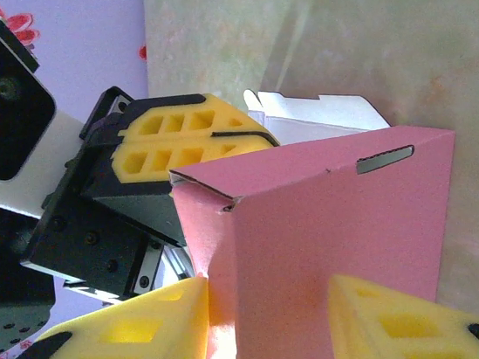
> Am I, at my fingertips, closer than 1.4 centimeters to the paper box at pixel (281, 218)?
no
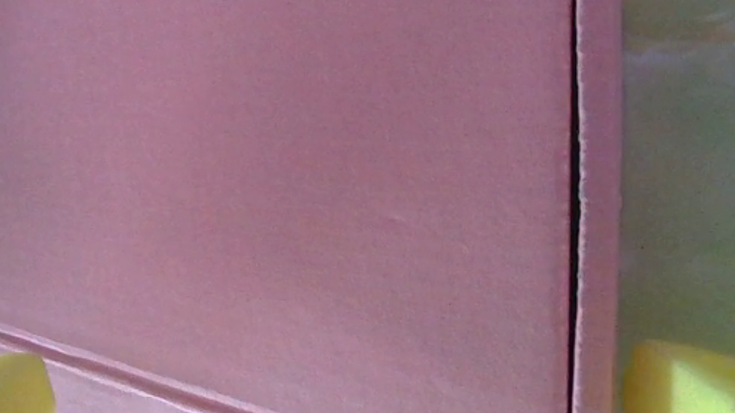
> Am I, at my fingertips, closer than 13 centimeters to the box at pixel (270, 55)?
yes
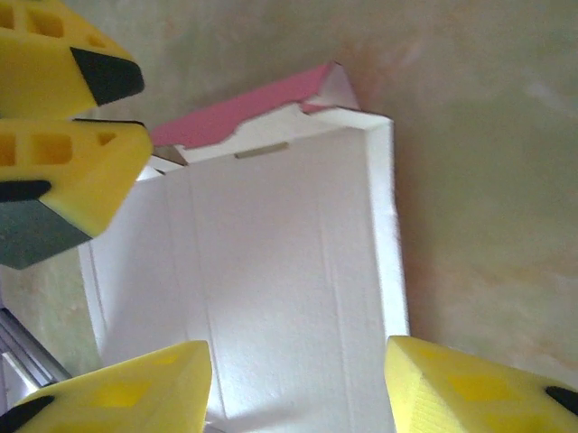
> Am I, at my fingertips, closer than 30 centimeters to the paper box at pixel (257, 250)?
yes
